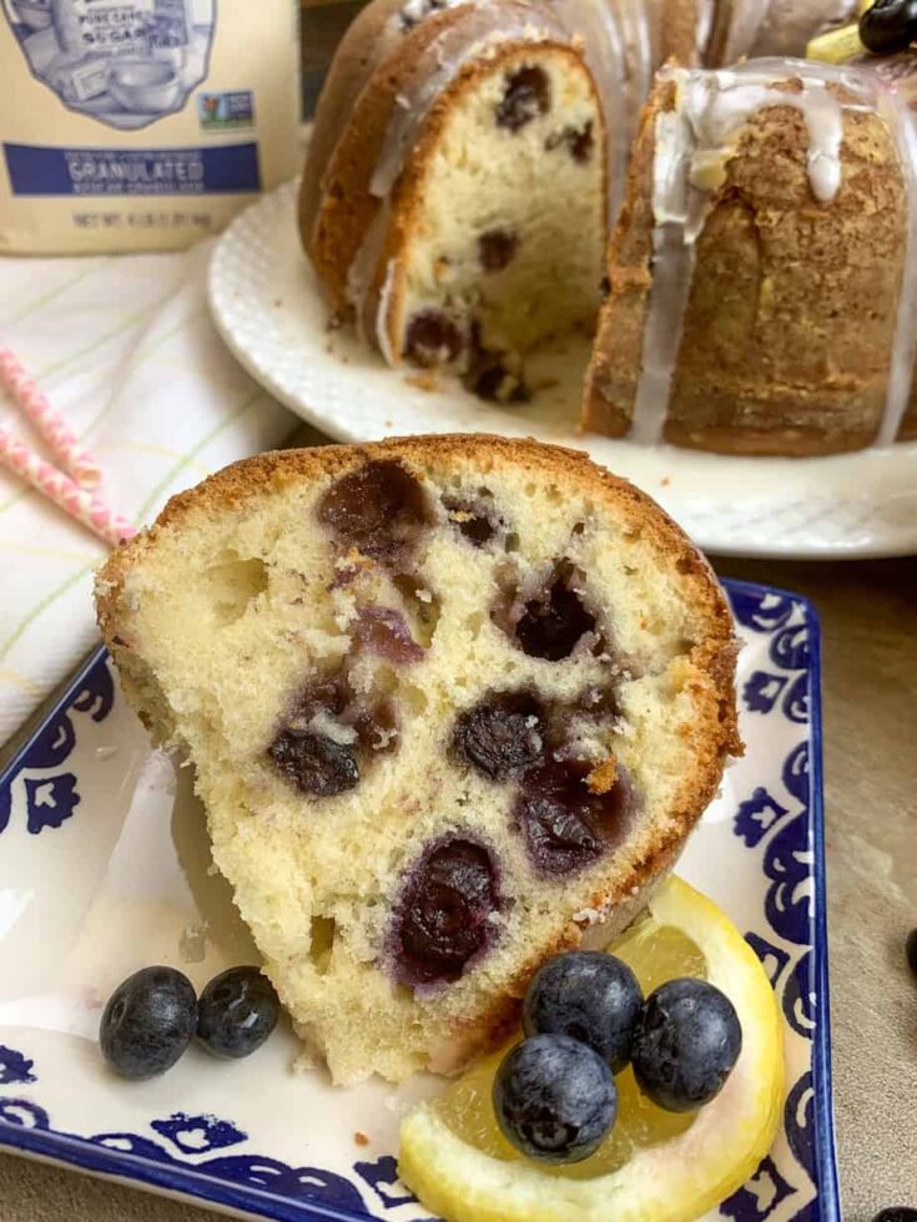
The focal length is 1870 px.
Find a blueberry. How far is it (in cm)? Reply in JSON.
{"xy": [444, 913], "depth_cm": 24.9}
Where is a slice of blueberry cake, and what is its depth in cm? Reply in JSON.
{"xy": [427, 720], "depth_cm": 25.8}
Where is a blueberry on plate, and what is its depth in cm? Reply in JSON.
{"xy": [554, 1099], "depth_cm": 22.3}
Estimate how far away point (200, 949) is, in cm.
26.1
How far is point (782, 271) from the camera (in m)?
0.340
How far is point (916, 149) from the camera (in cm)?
34.1
